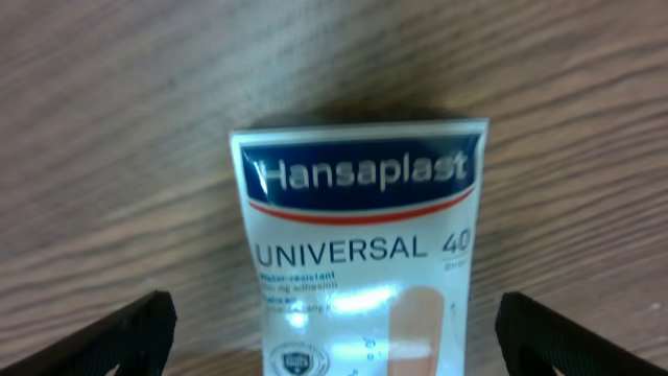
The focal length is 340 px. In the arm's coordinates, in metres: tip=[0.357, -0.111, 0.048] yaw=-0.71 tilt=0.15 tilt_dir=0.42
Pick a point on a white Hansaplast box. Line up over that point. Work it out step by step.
White Hansaplast box: pixel (359, 240)
Going straight down, the gripper lands at: (327, 279)
Error right in the image ≈ 0.010 m
Error up in the image ≈ 0.013 m
Image right, in the arm's axes = (cos(yaw), sin(yaw)) = (cos(-0.71), sin(-0.71)) = (0.758, -0.652)
Image up, in the arm's axes = (-sin(yaw), cos(yaw)) = (0.652, 0.758)
Move = error right × image right + error up × image up = 0.010 × (0.758, -0.652) + 0.013 × (0.652, 0.758) = (0.016, 0.003) m
Target = tip + move = (0.357, -0.111) + (0.016, 0.003) = (0.373, -0.108) m
Length of the move = √(0.016² + 0.003²) = 0.016 m
Lined up before the move (within 0.02 m)? 0.016 < 0.02, so yes
